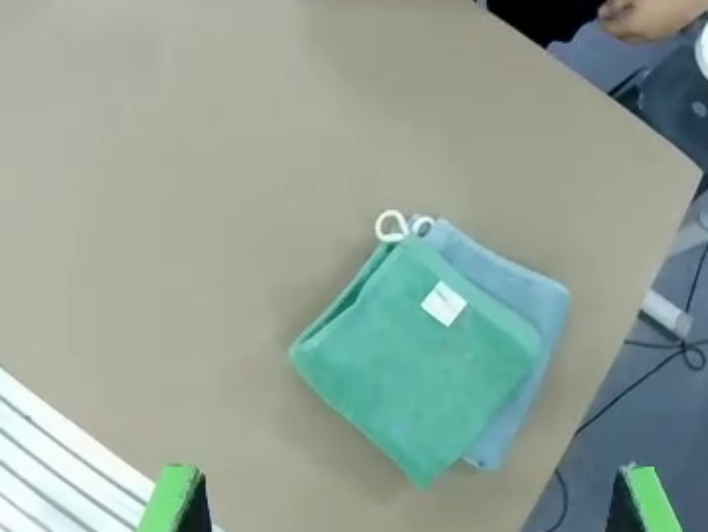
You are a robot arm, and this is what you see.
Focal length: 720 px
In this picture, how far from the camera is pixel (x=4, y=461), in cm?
About 70.5 centimeters from the camera.
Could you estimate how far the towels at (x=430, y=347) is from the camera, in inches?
I'd estimate 24.2 inches.
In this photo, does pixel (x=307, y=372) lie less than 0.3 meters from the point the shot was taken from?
No
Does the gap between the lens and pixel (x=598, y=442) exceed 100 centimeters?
Yes
